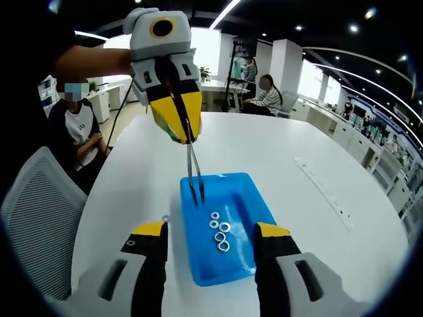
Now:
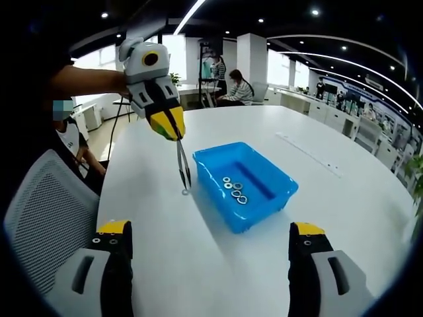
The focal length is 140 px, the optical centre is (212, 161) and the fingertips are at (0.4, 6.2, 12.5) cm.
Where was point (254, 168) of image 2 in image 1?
[251, 207]
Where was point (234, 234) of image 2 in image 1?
[199, 283]
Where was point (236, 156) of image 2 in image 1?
[237, 188]
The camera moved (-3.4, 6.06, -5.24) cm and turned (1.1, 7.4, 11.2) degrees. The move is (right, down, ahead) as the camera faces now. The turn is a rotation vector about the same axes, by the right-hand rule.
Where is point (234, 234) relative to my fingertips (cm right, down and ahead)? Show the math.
Same point in image 1: (199, 283)
Lens distortion: too large to triangulate
Depth by eye ≈ 18.4 cm
Right of the camera ≈ 3.2 cm
Down from the camera ≈ 10.7 cm
Offset = (right, down, depth) - fingertips = (3.2, 10.7, 18.4) - (0.4, 6.2, 12.5) = (2.8, 4.5, 5.9) cm
If I closed now, would that point be between the fingertips? no
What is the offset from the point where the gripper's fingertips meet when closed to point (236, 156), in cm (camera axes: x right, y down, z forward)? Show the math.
Same point in image 1: (237, 188)
Lens distortion: small
Corrected for the turn = (237, 188) rotated by (-1.1, -7.4, -11.2) degrees = (224, 187)
Parallax in y = 187 - 156 = 31 px
Pixels from centre = 187 - 161 = 26 px
Depth = (focal length · move down - pixels from centre · move ahead) / parallax = (140 · 6.06 - 26 · (-5.24)) / 31 = (848.4 - (-136.24)) / 31 = 984.64 / 31 = 31.8 cm
Right of the camera = (x - centre x) · depth / focal length = (236 - 212) · 31.8 / 140 = 5.5 cm
Down from the camera = (y - centre y) · depth / focal length = (156 - 161) · 31.8 / 140 = -1.1 cm
Offset = (right, down, depth) - fingertips = (5.5, -1.1, 31.8) - (0.4, 6.2, 12.5) = (5.1, -7.3, 19.3) cm
If I closed now, would that point be between the fingertips? no
